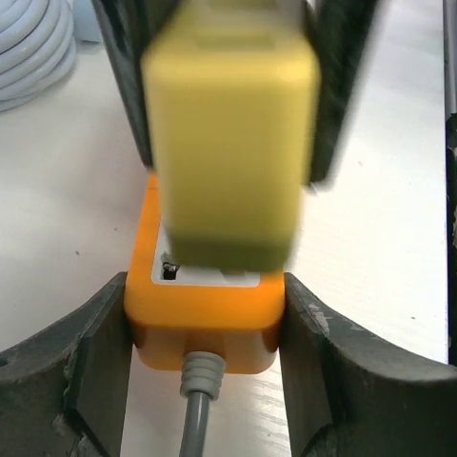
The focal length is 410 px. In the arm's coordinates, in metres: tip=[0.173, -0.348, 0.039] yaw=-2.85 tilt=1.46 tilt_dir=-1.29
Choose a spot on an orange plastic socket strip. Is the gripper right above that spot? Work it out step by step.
Orange plastic socket strip: pixel (203, 324)
Going straight down, the gripper lands at: (207, 281)
Gap right in the picture ≈ -0.003 m
Gap up in the picture ≈ -0.025 m
Picture right, in the arm's axes = (cos(yaw), sin(yaw)) = (cos(-2.85), sin(-2.85)) = (-0.958, -0.287)
Picture up, in the arm's axes = (-sin(yaw), cos(yaw)) = (0.287, -0.958)
Move = gap right × picture right + gap up × picture up = -0.003 × (-0.958, -0.287) + (-0.025) × (0.287, -0.958) = (-0.004, 0.025) m
New position = tip + move = (0.173, -0.348) + (-0.004, 0.025) = (0.169, -0.323) m
Length of the move = √((-0.004)² + 0.025²) = 0.025 m
Lined up (within 0.02 m)? 0.025 ≥ 0.02, so no
